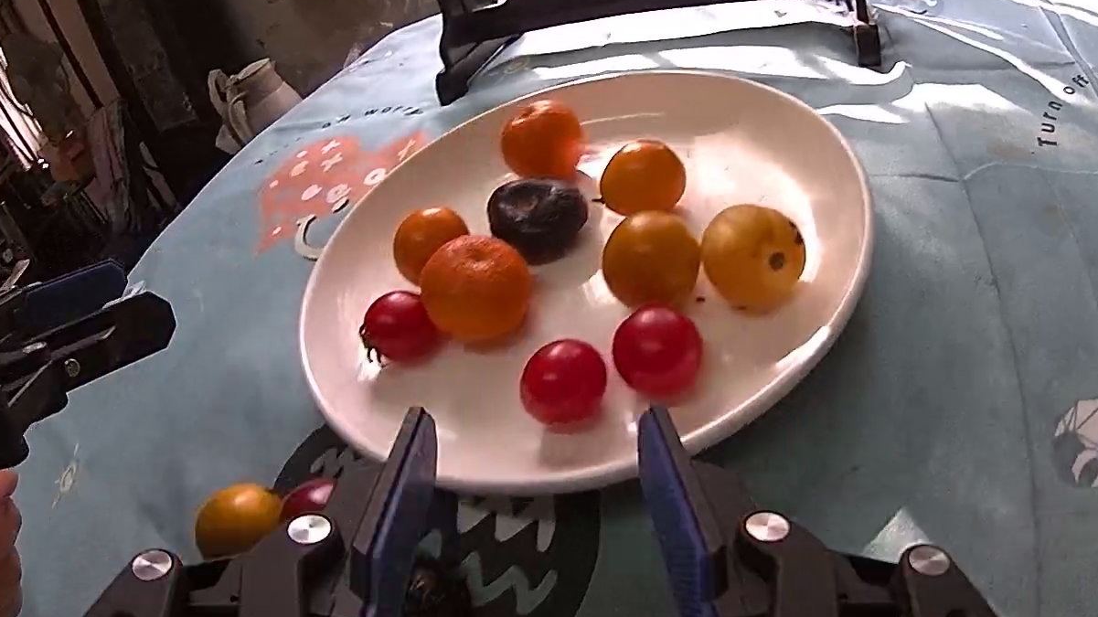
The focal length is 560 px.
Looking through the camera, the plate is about 27 centimeters away.
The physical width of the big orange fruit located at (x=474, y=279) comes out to 4 centimeters.
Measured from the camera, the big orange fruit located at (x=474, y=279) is 21 centimeters away.
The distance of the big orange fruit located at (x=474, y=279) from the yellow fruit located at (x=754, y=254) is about 10 centimeters.
